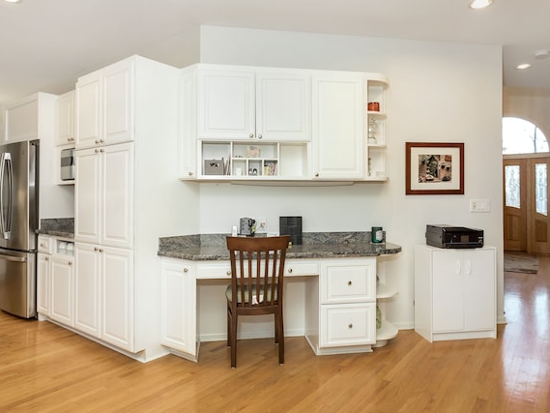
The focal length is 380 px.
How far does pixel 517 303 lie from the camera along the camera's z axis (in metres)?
4.43

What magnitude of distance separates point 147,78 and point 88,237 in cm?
137

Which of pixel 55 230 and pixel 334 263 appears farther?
pixel 55 230

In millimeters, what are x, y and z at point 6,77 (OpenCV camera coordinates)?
(-3384, -1619, 4818)

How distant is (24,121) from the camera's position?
4026 millimetres

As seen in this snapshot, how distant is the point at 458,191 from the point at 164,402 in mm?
3111

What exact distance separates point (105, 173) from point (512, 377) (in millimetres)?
3260

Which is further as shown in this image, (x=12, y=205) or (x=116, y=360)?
(x=12, y=205)

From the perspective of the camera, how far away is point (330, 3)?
295 cm

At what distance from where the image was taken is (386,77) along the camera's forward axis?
10.8 ft

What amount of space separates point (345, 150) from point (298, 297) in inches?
52.8

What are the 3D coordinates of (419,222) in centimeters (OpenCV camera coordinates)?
(138, 16, 363)

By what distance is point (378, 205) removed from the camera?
3.56 m

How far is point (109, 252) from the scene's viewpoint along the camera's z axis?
9.63ft

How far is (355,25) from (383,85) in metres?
0.57

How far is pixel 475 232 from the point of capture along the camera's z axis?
3228 millimetres

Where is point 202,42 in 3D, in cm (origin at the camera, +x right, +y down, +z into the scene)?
(-63, -142, 329)

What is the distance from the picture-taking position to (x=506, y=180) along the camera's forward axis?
8.20 m

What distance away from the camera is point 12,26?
11.2 feet

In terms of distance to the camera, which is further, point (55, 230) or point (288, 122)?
point (55, 230)

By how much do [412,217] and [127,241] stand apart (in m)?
2.53
